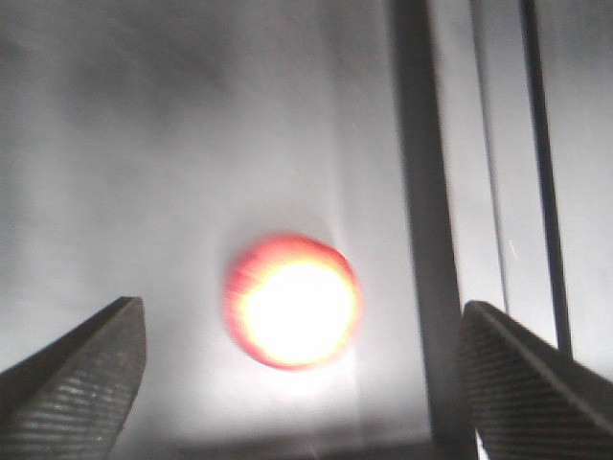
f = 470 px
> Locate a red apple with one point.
(292, 302)
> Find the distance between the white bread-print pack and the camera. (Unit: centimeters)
No white bread-print pack in this image
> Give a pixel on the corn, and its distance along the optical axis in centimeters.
Not in frame
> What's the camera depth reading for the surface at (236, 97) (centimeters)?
31.9 cm
